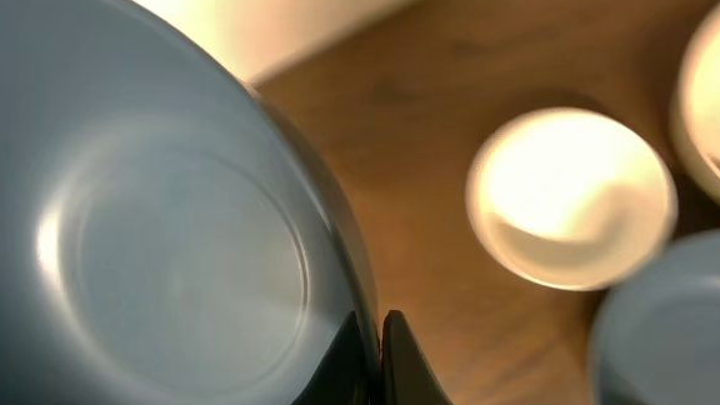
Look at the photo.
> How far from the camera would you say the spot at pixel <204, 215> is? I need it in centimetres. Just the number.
14
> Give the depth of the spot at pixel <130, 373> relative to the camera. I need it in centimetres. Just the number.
15
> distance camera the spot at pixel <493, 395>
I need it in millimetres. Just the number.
297
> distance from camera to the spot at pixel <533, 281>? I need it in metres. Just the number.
0.30
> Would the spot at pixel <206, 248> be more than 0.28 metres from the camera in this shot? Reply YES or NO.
NO.
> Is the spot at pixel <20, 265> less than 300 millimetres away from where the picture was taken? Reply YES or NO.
YES.
